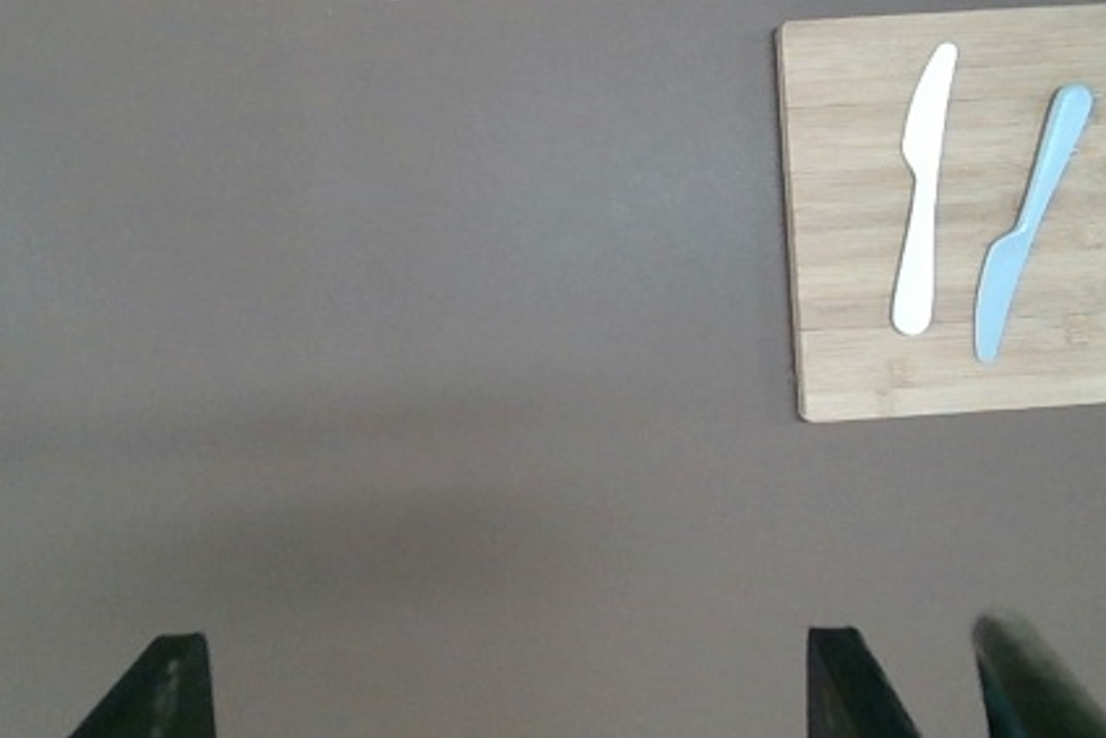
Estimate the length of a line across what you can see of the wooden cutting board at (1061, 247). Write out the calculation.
Physical size ≈ 23.5 cm
Edges: (1048, 9), (1071, 402)
Size in the image = sqrt((1071 - 1048)^2 + (402 - 9)^2) = 394 px
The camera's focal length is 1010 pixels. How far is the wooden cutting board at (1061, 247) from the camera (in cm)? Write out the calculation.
Depth = focal length * physical size / size in the image = 1010 * 23.5 / 394 = 60.2 cm
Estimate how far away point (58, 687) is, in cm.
59.8
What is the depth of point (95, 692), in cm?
59.8
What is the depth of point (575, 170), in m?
0.60
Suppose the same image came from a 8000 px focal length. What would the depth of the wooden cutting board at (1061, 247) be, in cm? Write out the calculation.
Depth = focal length * physical size / size in the image = 8000 * 23.5 / 394 = 477.2 cm
